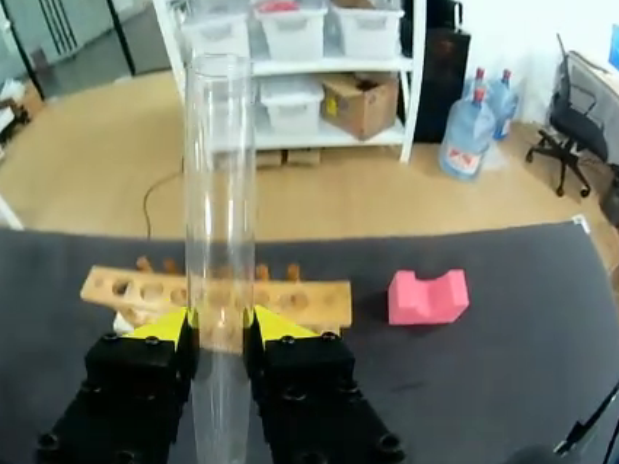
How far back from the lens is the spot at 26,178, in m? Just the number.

1.651

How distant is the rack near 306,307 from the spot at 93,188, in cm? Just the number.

191.9

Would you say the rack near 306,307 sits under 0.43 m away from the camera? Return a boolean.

True

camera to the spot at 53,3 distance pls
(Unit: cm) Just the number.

175.1

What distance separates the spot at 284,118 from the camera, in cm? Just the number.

142.8

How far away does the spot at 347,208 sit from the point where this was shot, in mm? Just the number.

1456

